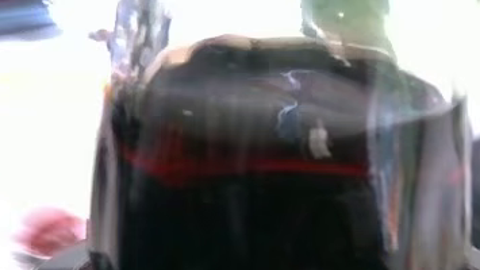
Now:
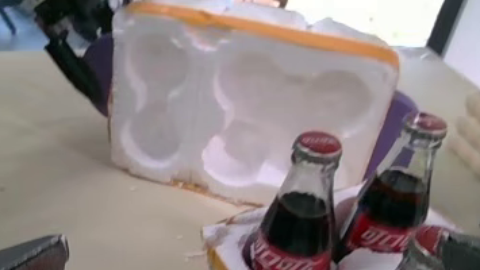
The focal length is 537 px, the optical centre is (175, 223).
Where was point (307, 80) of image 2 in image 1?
hidden
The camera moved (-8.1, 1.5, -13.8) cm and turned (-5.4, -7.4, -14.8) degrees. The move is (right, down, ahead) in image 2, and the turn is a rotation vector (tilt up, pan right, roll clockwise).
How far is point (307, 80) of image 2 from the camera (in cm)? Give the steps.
In image 1: hidden, so can't triangulate
Depth by eye ≈ 45.9 cm
